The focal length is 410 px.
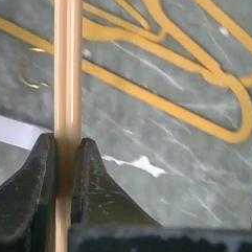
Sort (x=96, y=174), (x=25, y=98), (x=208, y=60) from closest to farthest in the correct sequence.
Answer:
(x=96, y=174) → (x=208, y=60) → (x=25, y=98)

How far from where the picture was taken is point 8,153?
0.499 meters

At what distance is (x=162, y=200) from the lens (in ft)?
1.578

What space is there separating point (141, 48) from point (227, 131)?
0.135 m

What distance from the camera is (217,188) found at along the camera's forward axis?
47.5 cm

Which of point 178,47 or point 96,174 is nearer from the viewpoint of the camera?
point 96,174

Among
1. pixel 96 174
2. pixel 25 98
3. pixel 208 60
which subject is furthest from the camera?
pixel 25 98

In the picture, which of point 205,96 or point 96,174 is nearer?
point 96,174

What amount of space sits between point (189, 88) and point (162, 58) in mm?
47

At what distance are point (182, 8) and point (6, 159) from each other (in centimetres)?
27.8

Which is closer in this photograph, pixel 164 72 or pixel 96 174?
pixel 96 174

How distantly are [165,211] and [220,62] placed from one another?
181 millimetres

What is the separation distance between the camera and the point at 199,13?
1.548 ft

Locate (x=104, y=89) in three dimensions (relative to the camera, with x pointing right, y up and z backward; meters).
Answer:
(-0.026, 0.044, -0.485)

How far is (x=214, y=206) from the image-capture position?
0.475m

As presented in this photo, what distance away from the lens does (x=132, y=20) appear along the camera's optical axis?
1.576ft

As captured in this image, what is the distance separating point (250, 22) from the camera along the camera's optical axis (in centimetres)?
46.6

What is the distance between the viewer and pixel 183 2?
0.473 m

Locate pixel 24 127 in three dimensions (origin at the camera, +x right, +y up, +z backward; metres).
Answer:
(-0.119, -0.002, -0.476)

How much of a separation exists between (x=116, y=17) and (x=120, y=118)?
4.70 inches

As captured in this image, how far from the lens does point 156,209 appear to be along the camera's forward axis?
48.2cm

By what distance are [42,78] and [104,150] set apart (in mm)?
114

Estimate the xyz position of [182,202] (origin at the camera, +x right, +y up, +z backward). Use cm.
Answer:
(6.3, -8.6, -47.9)
